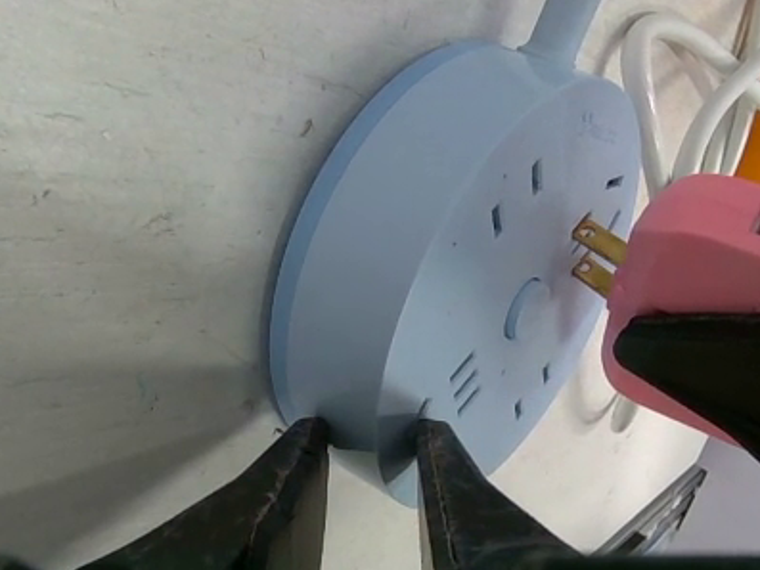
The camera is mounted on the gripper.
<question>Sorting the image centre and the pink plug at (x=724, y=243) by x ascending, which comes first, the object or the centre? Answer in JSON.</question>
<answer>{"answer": "the centre"}</answer>
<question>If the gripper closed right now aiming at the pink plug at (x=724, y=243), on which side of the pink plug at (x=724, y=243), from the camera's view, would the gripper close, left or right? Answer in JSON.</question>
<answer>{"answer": "left"}</answer>
